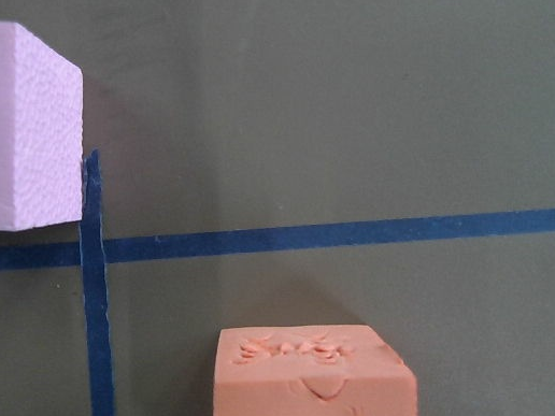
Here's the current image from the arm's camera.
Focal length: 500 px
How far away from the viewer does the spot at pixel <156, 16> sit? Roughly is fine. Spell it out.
Twenty centimetres
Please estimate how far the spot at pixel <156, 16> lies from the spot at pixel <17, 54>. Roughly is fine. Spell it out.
Seven centimetres
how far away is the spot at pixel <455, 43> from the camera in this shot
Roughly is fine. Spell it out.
Twenty-one centimetres
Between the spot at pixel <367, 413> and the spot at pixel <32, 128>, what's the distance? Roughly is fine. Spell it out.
Thirteen centimetres
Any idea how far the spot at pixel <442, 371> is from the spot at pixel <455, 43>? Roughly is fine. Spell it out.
Fourteen centimetres
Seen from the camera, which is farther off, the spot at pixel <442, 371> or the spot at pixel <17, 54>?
The spot at pixel <442, 371>
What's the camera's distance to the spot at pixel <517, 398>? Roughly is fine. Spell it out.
Twenty-two centimetres
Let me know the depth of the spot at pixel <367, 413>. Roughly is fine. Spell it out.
Fifteen centimetres
